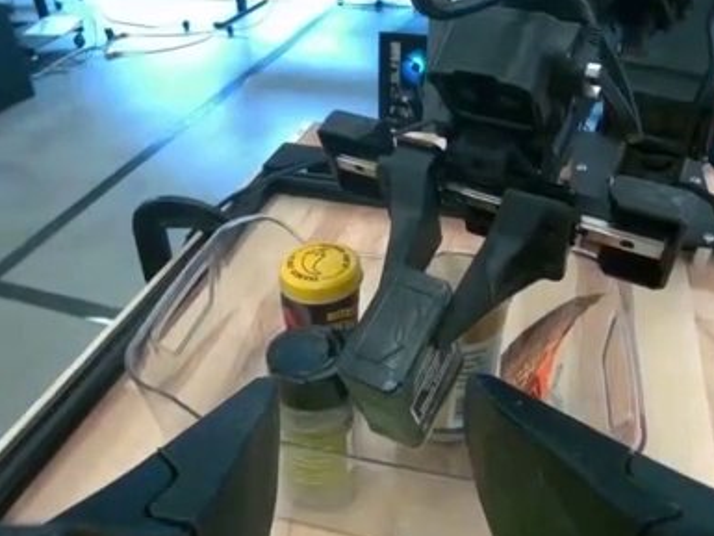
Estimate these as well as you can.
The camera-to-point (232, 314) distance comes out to 0.496m.
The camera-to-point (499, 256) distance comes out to 0.270m.
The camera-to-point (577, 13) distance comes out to 0.259m.
